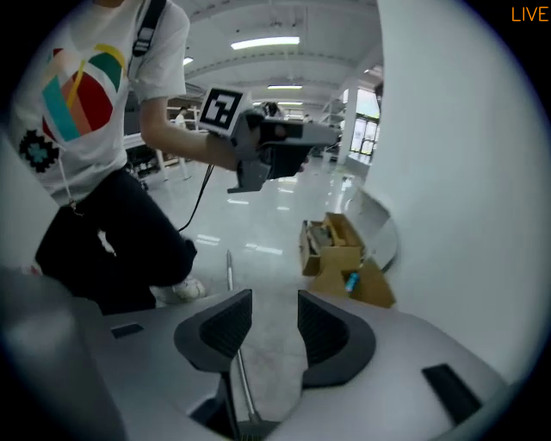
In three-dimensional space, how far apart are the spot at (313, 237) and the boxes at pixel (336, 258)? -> 0.148 m
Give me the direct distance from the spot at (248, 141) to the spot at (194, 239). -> 0.823 m
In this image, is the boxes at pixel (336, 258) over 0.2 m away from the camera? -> Yes
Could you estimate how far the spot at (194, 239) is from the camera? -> 0.775 m
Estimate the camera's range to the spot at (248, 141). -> 0.157 m
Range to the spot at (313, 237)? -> 0.583 m
